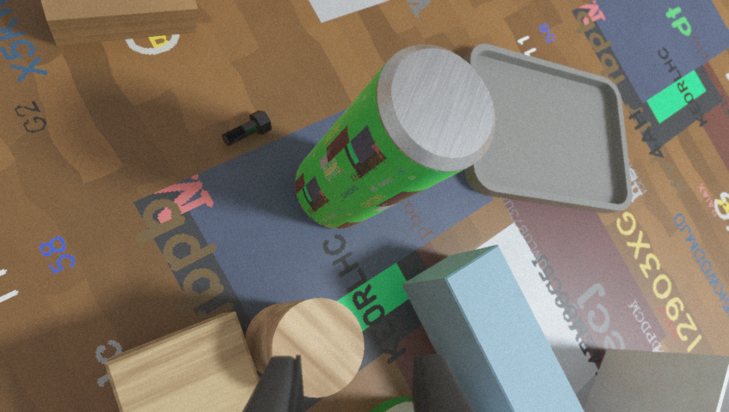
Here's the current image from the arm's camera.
[request] Give me the range from the camera to point 280,321. I need it in centimetres.
[reply] 20 cm.
[request] Give me the range from the camera to point 322,52. I need it in centimetres.
[reply] 32 cm.
[request] Give me the range from the camera to the bolt near 248,128. I need it in centimetres.
[reply] 28 cm.
[request] Give me the range from the camera to the cylinder near 311,337. I need it in centimetres.
[reply] 20 cm.
